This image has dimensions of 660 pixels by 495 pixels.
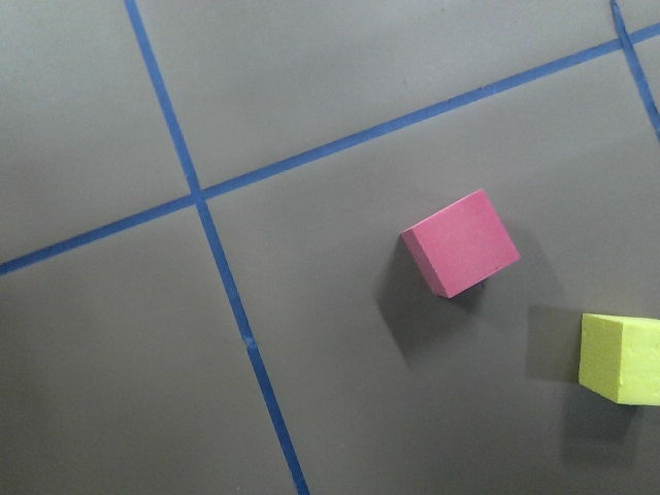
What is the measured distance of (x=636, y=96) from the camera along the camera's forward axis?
16.61 inches

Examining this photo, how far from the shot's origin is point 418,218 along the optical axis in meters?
0.420

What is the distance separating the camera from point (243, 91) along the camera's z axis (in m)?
0.424

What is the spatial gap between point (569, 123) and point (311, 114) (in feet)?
0.745

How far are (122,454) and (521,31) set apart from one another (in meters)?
0.509

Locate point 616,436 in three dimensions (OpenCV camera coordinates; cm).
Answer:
(24.6, 16.1, 41.2)

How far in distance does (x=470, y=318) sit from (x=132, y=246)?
30.1 cm

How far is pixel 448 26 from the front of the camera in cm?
42.5

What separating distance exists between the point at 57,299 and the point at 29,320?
0.030m

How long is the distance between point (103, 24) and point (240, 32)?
0.403ft

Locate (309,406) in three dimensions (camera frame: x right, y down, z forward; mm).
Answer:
(-18, 135, 414)

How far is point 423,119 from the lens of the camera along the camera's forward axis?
1.387 feet

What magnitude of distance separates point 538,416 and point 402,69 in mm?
324

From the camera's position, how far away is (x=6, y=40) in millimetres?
427

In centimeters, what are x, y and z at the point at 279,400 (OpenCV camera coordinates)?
(-4.4, 13.0, 41.5)

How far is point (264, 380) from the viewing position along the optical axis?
1.364ft

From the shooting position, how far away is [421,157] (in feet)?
1.383

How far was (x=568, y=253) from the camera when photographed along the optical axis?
41.8cm
